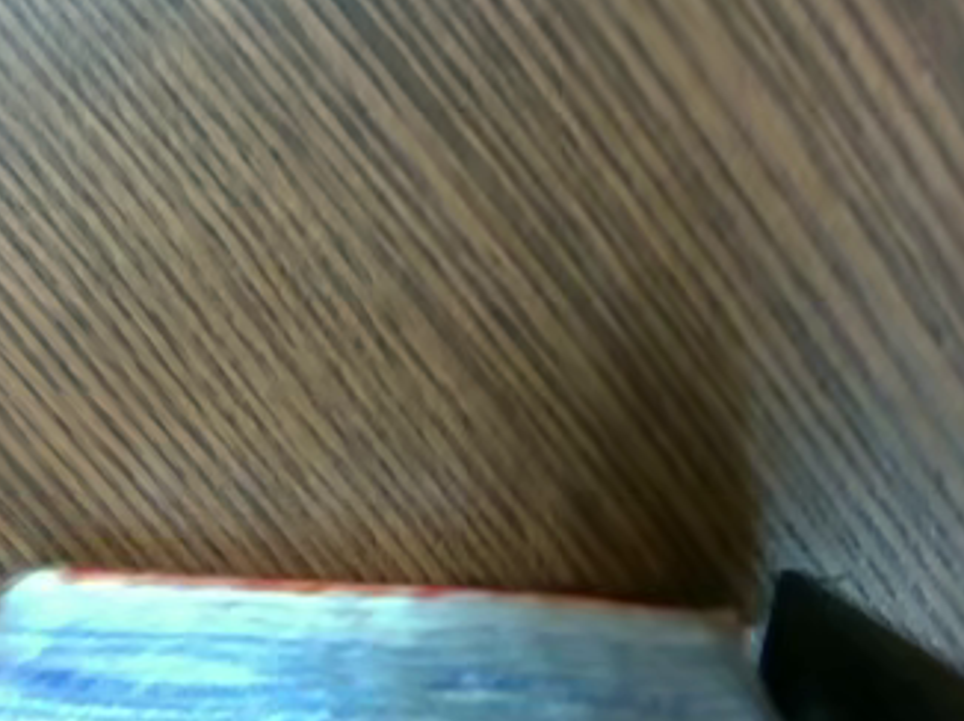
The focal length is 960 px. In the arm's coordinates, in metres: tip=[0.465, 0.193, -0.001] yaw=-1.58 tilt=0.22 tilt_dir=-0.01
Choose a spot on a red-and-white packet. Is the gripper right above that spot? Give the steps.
Red-and-white packet: pixel (140, 684)
Where the gripper would land: (361, 614)
Gap right in the picture ≈ -0.019 m
Gap up in the picture ≈ 0.001 m
Picture right, in the arm's axes = (cos(yaw), sin(yaw)) = (cos(-1.58), sin(-1.58)) = (-0.009, -1.000)
Picture up, in the arm's axes = (-sin(yaw), cos(yaw)) = (1.000, -0.009)
Move = gap right * picture right + gap up * picture up = -0.019 * (-0.009, -1.000) + 0.001 * (1.000, -0.009) = (0.001, 0.019) m
Target = tip + move = (0.465, 0.193) + (0.001, 0.019) = (0.466, 0.212) m
Length of the move = sqrt(0.001^2 + 0.019^2) = 0.019 m
Lined up (within 0.02 m)? 0.019 < 0.02, so yes
